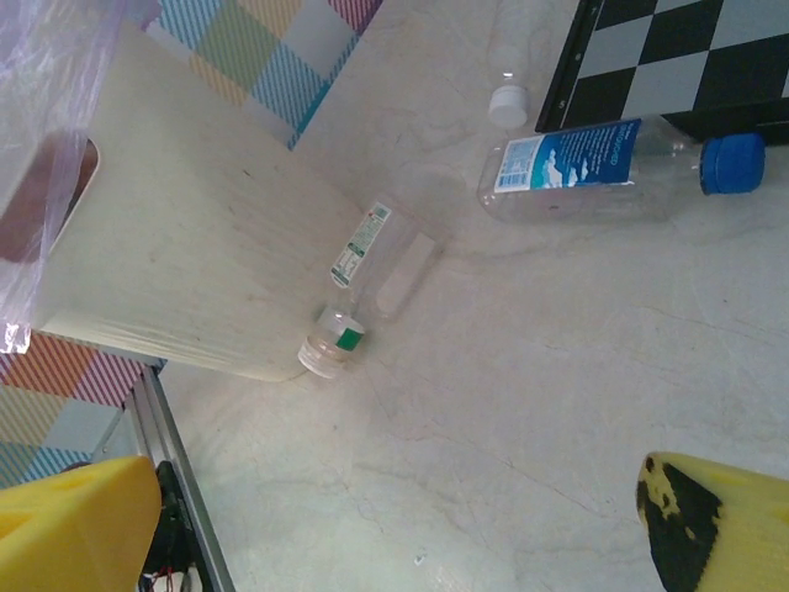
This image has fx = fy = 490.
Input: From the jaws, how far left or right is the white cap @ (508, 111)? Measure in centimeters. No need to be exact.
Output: 9 cm right
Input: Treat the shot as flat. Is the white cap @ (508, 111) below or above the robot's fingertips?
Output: above
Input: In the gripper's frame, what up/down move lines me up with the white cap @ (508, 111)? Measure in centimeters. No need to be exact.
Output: 4 cm up
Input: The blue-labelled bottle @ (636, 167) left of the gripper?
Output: no
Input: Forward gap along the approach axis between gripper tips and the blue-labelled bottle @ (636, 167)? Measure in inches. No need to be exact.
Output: 8 in
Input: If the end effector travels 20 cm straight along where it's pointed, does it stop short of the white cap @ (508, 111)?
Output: yes
